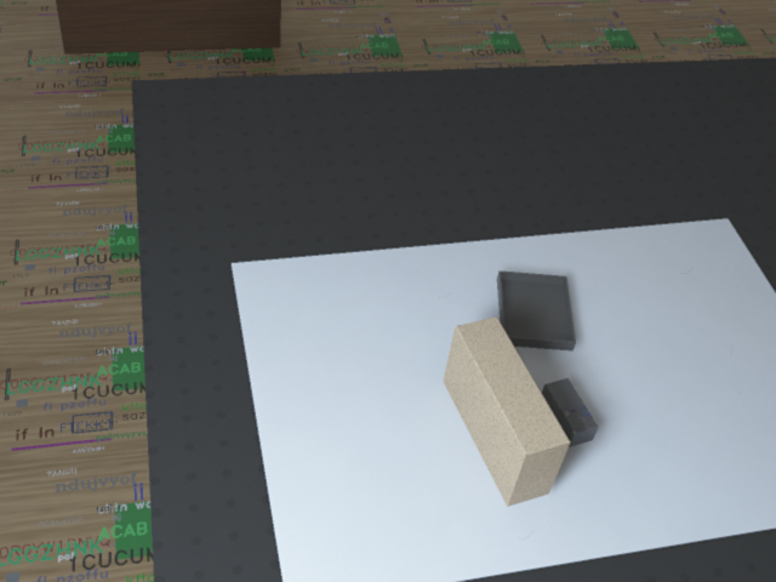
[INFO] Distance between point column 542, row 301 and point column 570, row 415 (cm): 15.7 cm
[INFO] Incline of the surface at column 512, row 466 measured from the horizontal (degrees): 90 degrees
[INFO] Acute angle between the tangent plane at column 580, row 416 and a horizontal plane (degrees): 0 degrees
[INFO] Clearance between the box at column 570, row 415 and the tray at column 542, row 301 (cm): 5.1 cm
